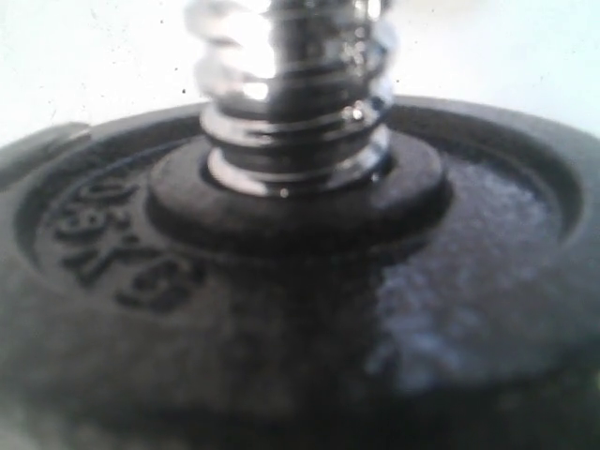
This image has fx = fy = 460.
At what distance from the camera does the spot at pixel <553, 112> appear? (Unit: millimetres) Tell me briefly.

The spot at pixel <553, 112> appears at a camera distance of 224 mm.

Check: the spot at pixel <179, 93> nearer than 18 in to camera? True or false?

true

